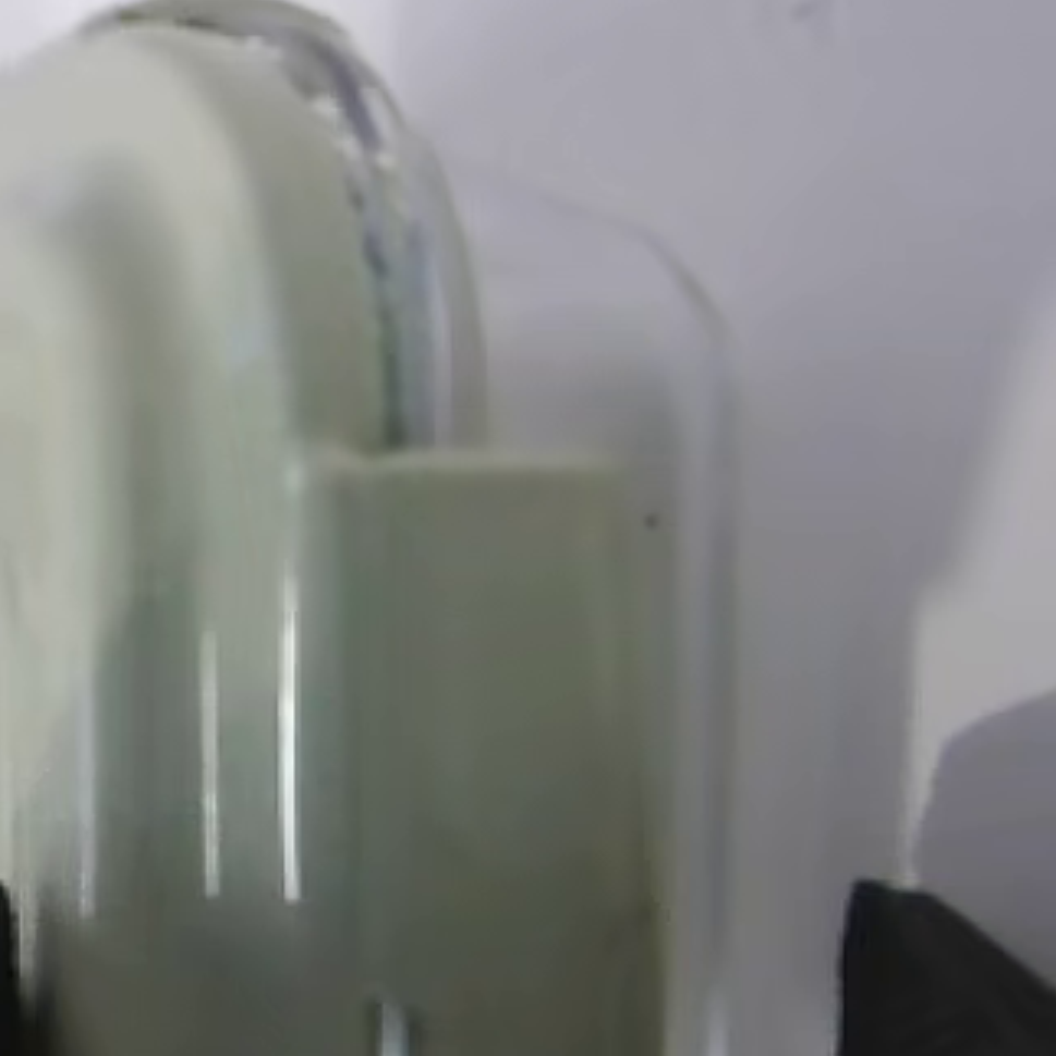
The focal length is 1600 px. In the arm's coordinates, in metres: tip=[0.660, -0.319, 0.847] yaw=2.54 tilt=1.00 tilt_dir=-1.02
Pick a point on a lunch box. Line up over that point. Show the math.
Lunch box: at (328, 910)
Going straight down, the gripper lands at: (420, 993)
Error right in the picture ≈ 0.014 m, ignoring height (the point only appears left of the landing spot because of the viewpoint)
Error up in the picture ≈ 0.012 m
Picture right, in the arm's axes = (cos(yaw), sin(yaw)) = (cos(2.54), sin(2.54)) = (-0.824, 0.566)
Picture up, in the arm's axes = (-sin(yaw), cos(yaw)) = (-0.566, -0.824)
Move = error right × picture right + error up × picture up = 0.014 × (-0.824, 0.566) + 0.012 × (-0.566, -0.824) = (-0.018, -0.002) m
Goal = tip + move = (0.660, -0.319) + (-0.018, -0.002) = (0.642, -0.321) m
Length of the move = √((-0.018)² + (-0.002)²) = 0.018 m
Lined up before moving (within 0.02 m)? 0.018 < 0.02, so yes
